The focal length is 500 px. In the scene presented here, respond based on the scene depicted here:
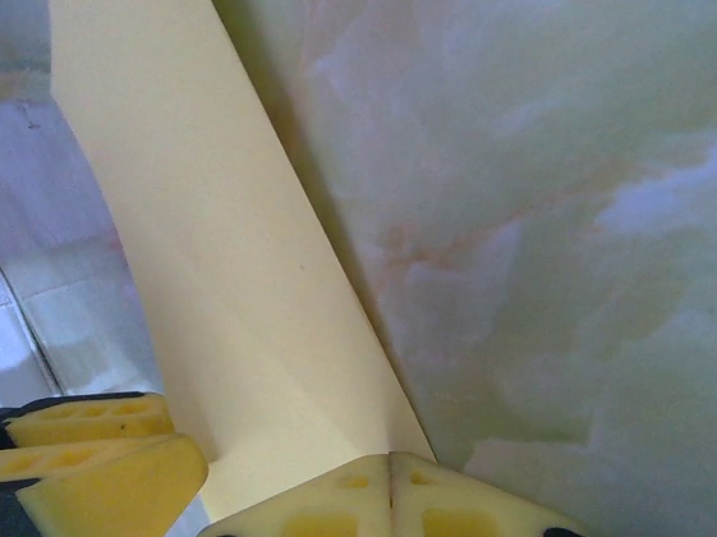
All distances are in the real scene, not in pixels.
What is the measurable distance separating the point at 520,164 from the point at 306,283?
48 millimetres

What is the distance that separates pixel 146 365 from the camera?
0.20 metres

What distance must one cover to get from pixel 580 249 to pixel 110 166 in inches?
5.23

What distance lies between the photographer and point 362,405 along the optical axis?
0.303 feet

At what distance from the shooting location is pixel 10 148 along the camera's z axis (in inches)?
9.72

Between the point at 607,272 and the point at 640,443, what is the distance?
0.068 ft

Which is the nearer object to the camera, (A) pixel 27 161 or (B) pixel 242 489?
(B) pixel 242 489

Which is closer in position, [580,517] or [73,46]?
[580,517]

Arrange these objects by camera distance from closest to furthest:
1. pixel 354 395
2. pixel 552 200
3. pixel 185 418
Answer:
pixel 552 200 → pixel 354 395 → pixel 185 418

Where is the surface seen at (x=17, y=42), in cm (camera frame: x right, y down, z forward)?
(-11.7, -7.7, 17.7)

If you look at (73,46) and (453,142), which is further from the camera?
(73,46)

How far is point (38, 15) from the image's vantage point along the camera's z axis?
0.497 feet

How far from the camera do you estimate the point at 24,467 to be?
4.94 inches

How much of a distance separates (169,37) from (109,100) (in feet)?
0.13

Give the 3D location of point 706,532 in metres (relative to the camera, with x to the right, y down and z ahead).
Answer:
(0.039, 0.029, 0.052)

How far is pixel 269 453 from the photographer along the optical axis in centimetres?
12.1

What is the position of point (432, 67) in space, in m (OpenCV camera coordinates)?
(0.009, -0.024, 0.059)

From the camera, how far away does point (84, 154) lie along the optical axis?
16.6 centimetres

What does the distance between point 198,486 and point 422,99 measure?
0.12 m

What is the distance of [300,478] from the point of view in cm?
11.9

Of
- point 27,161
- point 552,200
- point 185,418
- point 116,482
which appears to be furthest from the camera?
point 27,161

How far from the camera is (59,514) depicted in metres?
0.11
